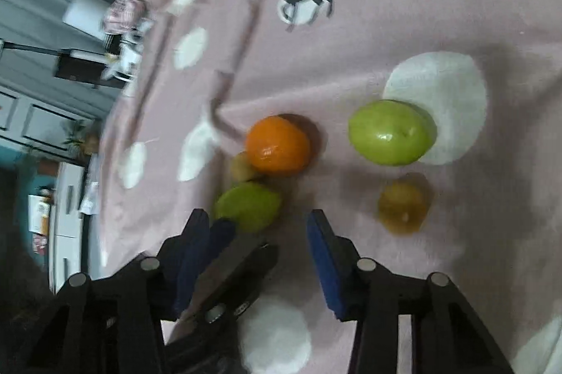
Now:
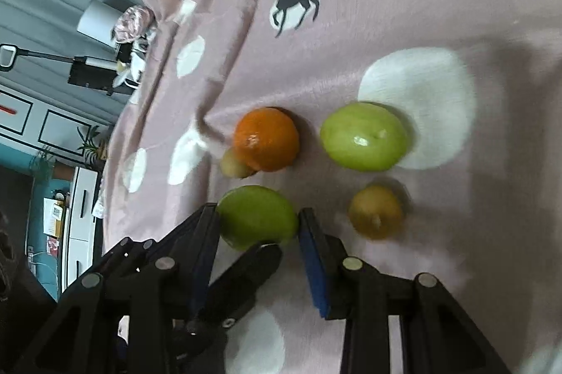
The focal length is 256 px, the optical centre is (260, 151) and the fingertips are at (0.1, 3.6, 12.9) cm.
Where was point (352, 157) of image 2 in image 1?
[379, 152]
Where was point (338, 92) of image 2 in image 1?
[363, 89]
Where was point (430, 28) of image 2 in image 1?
[446, 34]
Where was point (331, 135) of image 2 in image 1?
[357, 131]
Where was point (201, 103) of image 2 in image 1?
[213, 95]
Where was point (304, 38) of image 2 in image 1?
[319, 34]
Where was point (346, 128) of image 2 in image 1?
[374, 124]
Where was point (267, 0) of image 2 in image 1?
out of view
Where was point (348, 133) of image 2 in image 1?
[376, 129]
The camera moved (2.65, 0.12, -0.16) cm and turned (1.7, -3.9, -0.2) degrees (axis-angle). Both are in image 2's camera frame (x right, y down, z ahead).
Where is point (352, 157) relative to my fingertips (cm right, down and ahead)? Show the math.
In image 1: (379, 152)
Lens distortion: too large to triangulate
Depth ≈ 12.0 cm
Right of the camera ≈ 4.5 cm
Down from the camera ≈ 0.3 cm
From the fingertips = (right, down, depth) - fingertips = (4.5, 0.3, 12.0) - (0.1, 3.6, 12.9) = (4.4, -3.3, -0.9) cm
Between the fingers? no
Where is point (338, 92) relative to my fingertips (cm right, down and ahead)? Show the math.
In image 1: (363, 89)
Lens distortion: too large to triangulate
Depth ≈ 13.4 cm
Right of the camera ≈ 4.3 cm
Down from the camera ≈ -3.3 cm
From the fingertips = (right, down, depth) - fingertips = (4.3, -3.3, 13.4) - (0.1, 3.6, 12.9) = (4.2, -6.9, 0.5) cm
Between the fingers? no
